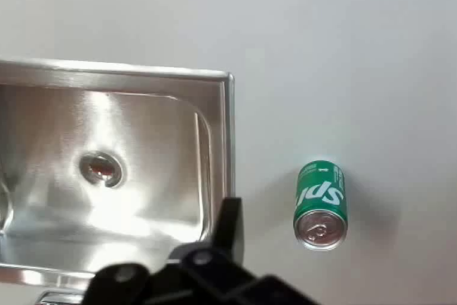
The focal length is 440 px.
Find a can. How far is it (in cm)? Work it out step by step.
Pixel: (321, 195)
Edges: (320, 160), (320, 250)
Apparent span = 250 - 160 = 90 px
Physical span: about 10.6 cm
Depth = focal length * physical span / apparent span = 440 * 10.6 / 90 = 51.8 cm
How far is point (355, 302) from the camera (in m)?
0.65
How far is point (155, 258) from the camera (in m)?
0.66
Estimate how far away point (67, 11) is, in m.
0.47
